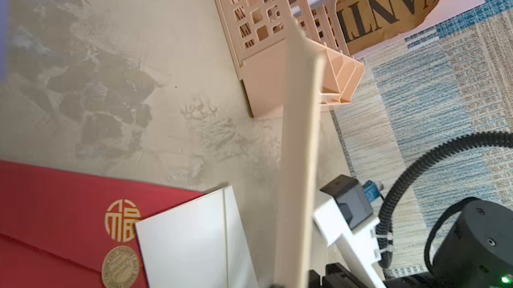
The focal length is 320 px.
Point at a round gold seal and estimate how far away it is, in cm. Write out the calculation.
Pixel: (123, 263)
Edge pixels: (102, 269), (139, 269)
Size in the image = 139 − 102 = 37 px
Real size ≈ 2.1 cm
Depth = focal length × real size / size in the image = 320 × 2.1 / 37 = 18.2 cm
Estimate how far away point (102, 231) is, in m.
0.190
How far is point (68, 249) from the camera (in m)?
0.172
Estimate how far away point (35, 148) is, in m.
0.173
